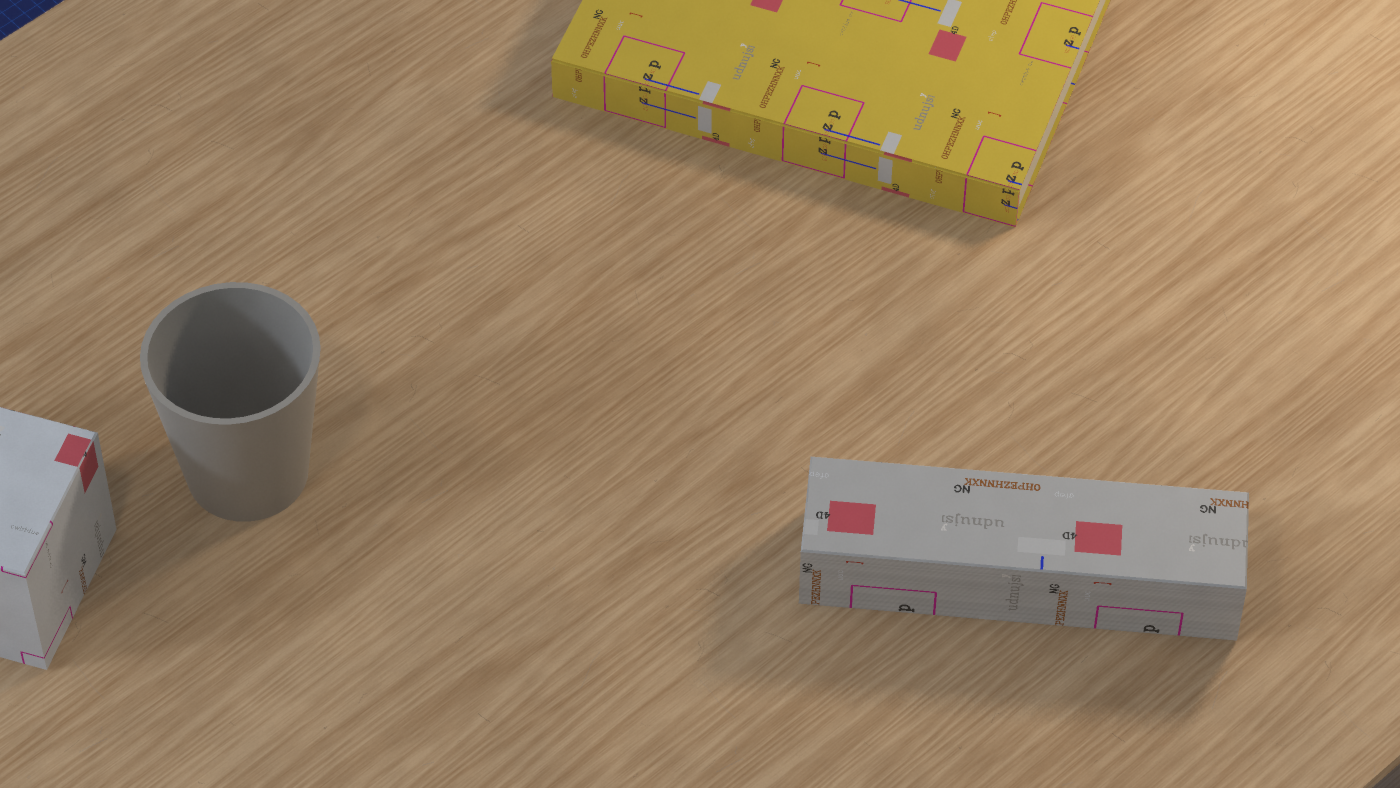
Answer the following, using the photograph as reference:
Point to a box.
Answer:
(1024, 548)

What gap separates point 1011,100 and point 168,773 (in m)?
0.48

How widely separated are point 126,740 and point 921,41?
1.581 ft

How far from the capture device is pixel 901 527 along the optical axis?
1.65 meters

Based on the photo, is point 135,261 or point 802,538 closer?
point 802,538

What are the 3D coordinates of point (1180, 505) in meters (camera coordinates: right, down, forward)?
(0.195, 0.045, 1.654)

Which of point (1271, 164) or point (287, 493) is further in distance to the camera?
point (1271, 164)

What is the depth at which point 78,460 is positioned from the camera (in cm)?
162.9

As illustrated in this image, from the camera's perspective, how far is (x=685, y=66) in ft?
5.96

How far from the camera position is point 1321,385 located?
1.74 meters

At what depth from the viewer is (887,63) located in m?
1.82

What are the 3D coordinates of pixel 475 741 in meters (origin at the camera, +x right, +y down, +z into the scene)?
(-0.090, 0.139, 1.631)

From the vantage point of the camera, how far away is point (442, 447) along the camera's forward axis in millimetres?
1719

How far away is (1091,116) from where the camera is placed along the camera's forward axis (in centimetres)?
183.1

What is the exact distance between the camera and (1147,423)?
1.73 metres

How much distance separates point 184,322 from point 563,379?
0.17 metres

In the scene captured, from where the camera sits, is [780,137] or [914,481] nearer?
[914,481]
